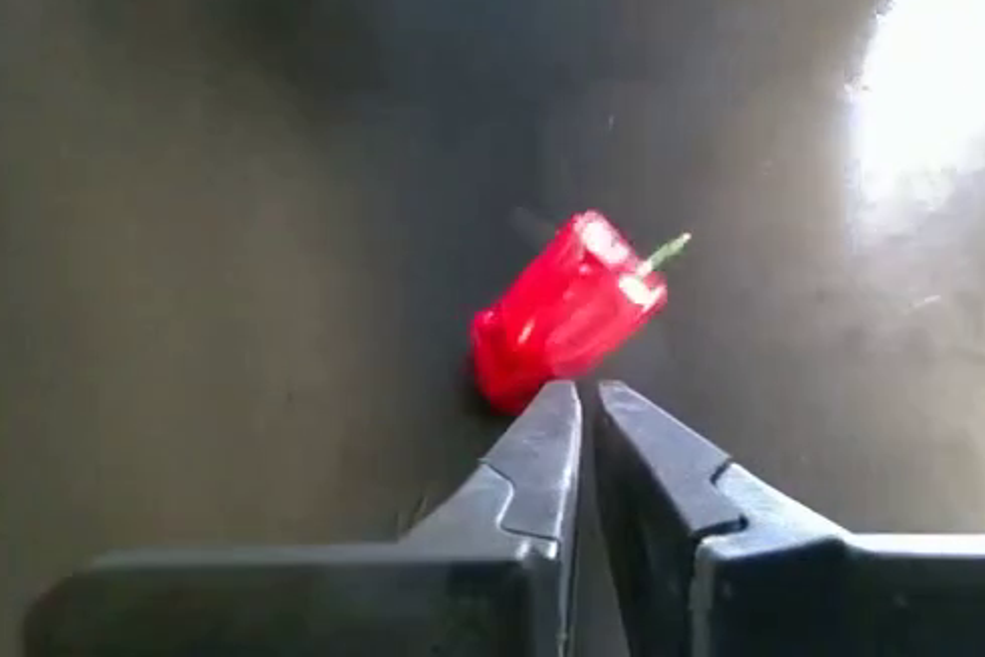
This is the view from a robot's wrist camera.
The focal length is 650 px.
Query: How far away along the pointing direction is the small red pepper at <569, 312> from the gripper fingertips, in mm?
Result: roughly 6 mm
